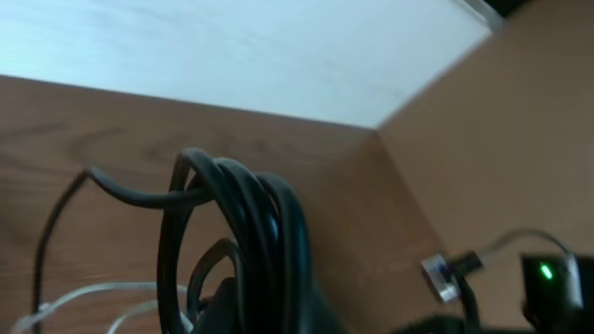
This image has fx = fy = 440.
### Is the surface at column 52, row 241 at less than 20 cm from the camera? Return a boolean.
False

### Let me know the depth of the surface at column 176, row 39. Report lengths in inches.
22.5 in

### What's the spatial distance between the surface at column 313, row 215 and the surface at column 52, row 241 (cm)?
42.7 cm

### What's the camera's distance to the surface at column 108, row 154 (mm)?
534 mm

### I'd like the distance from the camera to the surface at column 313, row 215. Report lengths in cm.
75.8 cm

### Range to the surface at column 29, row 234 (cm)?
41.6 cm

